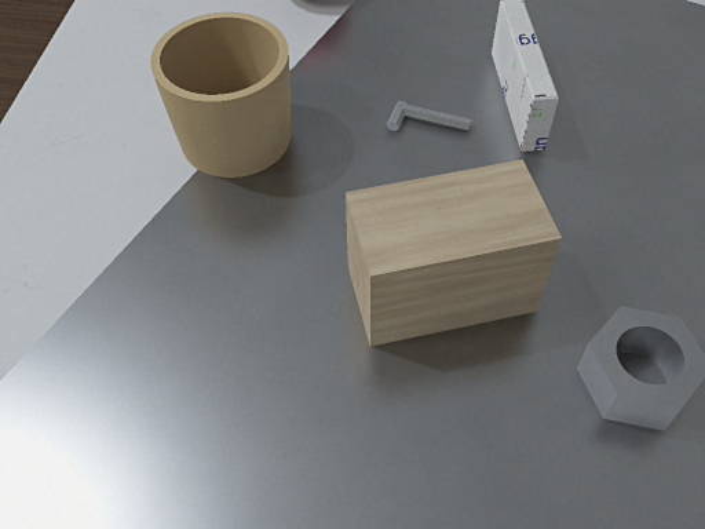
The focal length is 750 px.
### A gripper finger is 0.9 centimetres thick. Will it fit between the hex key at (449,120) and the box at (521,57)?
yep

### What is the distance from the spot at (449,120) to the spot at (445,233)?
9.6 centimetres

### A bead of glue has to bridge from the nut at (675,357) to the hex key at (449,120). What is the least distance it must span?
10.3 centimetres

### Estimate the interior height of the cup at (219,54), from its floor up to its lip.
3.7 centimetres

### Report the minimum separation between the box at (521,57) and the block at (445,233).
4.5 centimetres

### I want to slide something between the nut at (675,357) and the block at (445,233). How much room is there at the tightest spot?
2.2 centimetres

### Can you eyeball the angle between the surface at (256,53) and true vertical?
3 deg

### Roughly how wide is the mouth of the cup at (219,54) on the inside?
4.4 centimetres

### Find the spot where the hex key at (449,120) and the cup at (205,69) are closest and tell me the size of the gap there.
4.0 centimetres

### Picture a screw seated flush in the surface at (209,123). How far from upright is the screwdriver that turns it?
87 deg

